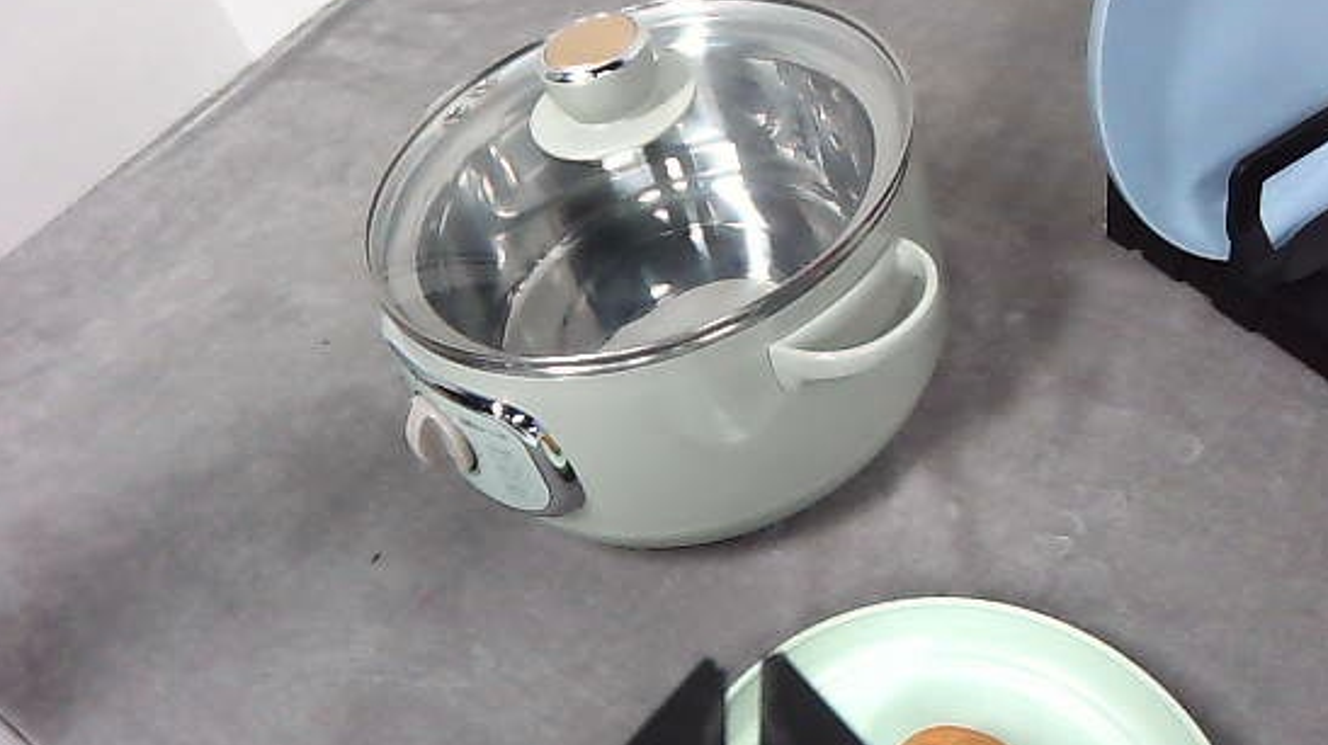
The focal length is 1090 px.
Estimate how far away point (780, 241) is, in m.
0.568
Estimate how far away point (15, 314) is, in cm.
75.9
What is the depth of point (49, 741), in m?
0.518
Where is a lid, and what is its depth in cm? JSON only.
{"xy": [651, 178], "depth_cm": 56.0}
